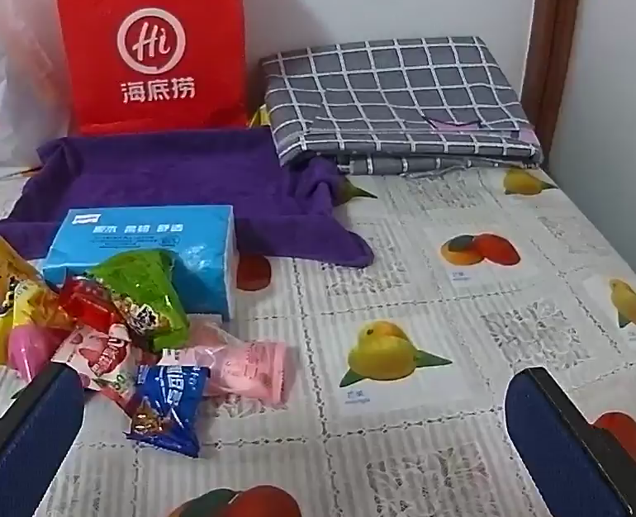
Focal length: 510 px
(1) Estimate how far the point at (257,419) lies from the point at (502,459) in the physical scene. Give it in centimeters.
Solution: approx. 16.6 cm
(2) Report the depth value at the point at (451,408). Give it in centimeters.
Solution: approx. 33.8 cm
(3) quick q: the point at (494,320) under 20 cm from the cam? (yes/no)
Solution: no
